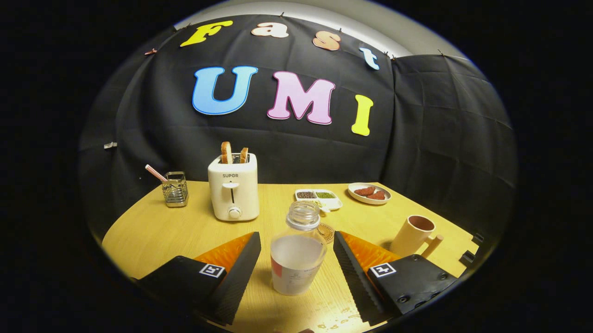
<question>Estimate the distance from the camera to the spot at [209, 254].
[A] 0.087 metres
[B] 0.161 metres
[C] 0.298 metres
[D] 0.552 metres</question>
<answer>A</answer>
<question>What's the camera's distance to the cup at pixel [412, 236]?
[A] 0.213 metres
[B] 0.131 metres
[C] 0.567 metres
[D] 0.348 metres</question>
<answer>A</answer>
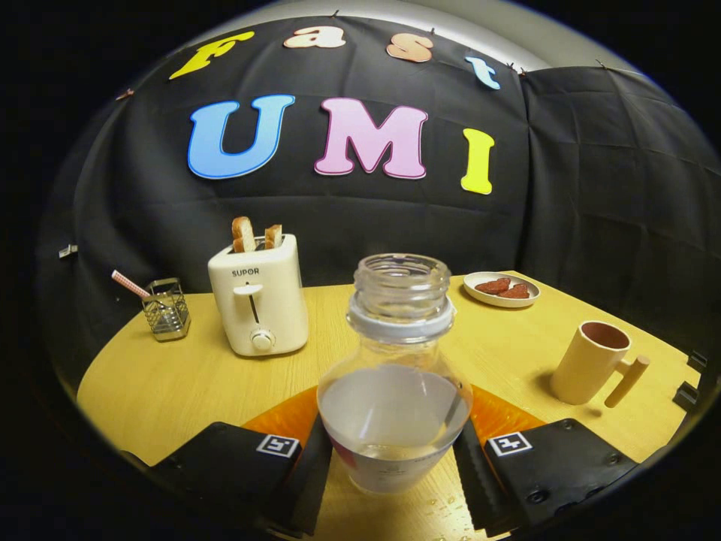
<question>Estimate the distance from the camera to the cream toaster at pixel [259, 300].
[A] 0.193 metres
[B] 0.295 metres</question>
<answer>B</answer>
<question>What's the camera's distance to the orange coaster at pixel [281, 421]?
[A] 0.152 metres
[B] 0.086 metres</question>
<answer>B</answer>
